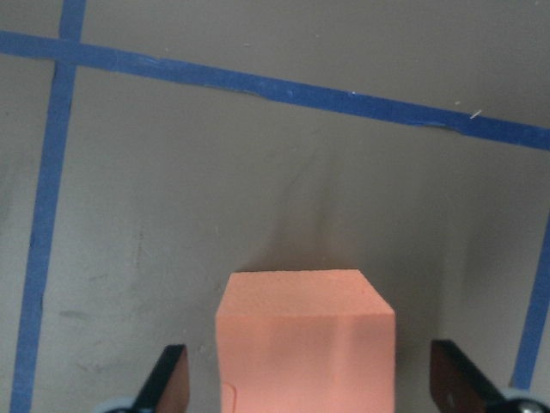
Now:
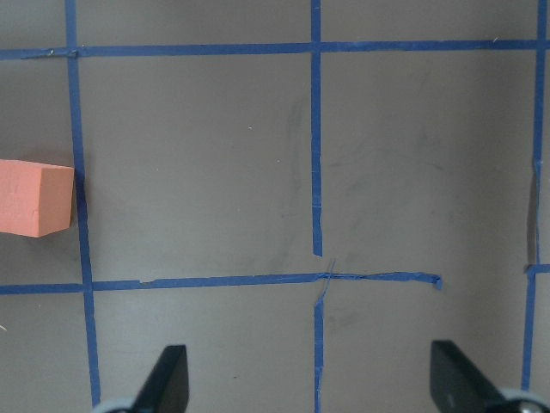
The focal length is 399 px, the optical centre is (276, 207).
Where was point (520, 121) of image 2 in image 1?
[501, 300]
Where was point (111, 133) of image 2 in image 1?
out of view
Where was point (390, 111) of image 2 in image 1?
[217, 223]
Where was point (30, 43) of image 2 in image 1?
out of view
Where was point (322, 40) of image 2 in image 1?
[87, 38]
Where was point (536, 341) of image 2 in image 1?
out of view
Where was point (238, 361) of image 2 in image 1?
out of view
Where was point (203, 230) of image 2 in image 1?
out of view
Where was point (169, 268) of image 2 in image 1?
out of view
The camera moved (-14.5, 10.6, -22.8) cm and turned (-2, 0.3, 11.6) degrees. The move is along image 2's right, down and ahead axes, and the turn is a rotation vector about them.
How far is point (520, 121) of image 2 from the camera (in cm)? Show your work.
Match in image 1: (501, 300)
Lens distortion: small
Without the rotation = (501, 300) rotated by (2, -0.3, -11.6) degrees = (510, 239)
Shift in y = 239 − 121 = 118 px
Pixels from centre = 239 − 207 = 32 px
Depth = (focal length × move down − pixels from centre × move ahead) ÷ shift = (399 × 10.6 − 32 × (-22.8)) ÷ 118 = (4229.4 − (-729.6)) ÷ 118 = 4959 ÷ 118 = 42.0 cm
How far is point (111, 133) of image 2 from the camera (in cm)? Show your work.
Match in image 1: out of view, so can't triangulate
Depth ≈ 40.4 cm
